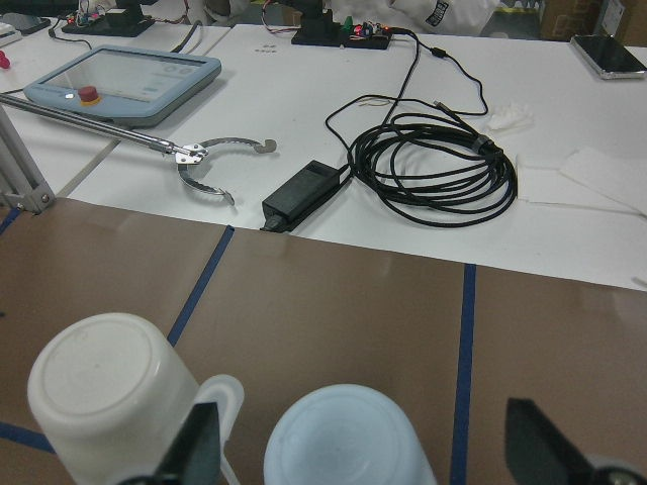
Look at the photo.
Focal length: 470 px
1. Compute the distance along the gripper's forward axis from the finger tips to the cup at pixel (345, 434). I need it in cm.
Roughly 1.7 cm ahead of the tips.
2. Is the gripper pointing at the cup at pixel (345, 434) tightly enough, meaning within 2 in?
yes
